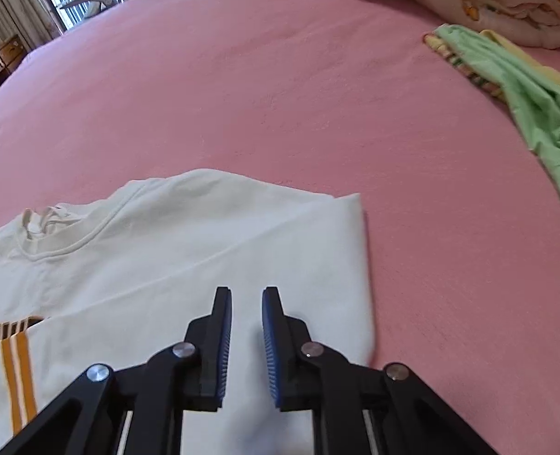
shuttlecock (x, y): not visible
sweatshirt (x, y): 162,255
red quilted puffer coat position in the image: not in the image
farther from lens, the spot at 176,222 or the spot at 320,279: the spot at 176,222
